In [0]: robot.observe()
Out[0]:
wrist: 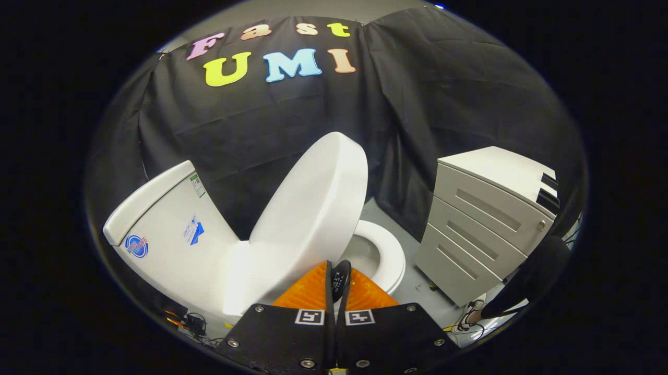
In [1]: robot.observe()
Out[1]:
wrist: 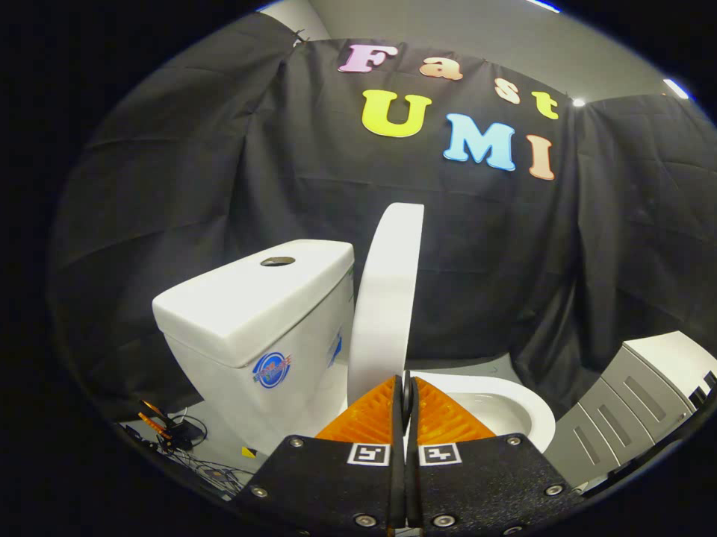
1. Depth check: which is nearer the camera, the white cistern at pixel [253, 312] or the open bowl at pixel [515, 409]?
white cistern
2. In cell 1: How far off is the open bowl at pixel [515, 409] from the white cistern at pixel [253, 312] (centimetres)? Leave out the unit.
52
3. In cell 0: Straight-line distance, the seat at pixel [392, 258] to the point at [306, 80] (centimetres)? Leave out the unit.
114
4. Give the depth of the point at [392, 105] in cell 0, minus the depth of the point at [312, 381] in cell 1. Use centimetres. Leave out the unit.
68
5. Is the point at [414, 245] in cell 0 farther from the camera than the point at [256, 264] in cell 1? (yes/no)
Yes
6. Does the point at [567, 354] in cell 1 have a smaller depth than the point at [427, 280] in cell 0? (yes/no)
No
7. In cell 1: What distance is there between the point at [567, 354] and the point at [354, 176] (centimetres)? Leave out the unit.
137
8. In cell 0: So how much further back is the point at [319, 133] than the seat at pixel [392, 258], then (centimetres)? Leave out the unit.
65
